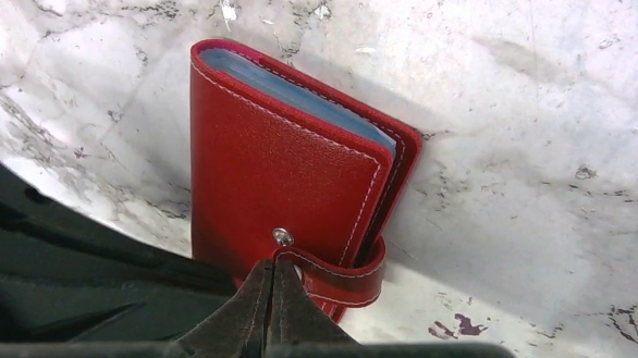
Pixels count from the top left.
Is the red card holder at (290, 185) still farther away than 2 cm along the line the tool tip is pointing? No.
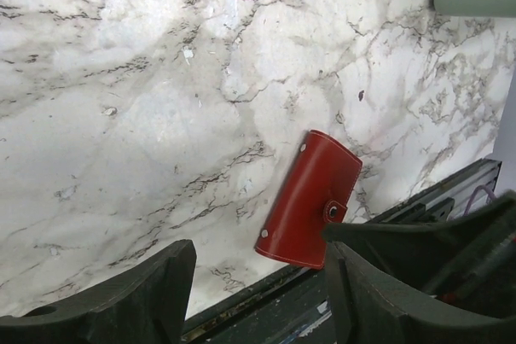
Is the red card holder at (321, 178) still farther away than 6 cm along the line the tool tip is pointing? Yes.
